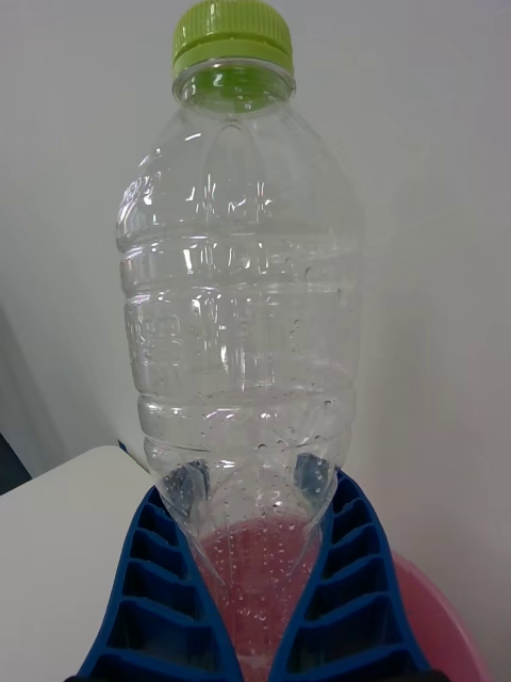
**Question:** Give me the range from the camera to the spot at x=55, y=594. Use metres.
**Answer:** about 0.46 m

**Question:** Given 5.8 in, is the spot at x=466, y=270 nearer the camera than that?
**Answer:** no

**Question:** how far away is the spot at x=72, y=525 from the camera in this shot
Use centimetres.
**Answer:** about 55 cm

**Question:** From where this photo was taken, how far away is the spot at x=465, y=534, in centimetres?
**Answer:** about 27 cm

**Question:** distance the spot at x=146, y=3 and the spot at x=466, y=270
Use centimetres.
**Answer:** about 30 cm

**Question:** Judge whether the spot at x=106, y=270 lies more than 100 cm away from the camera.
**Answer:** no

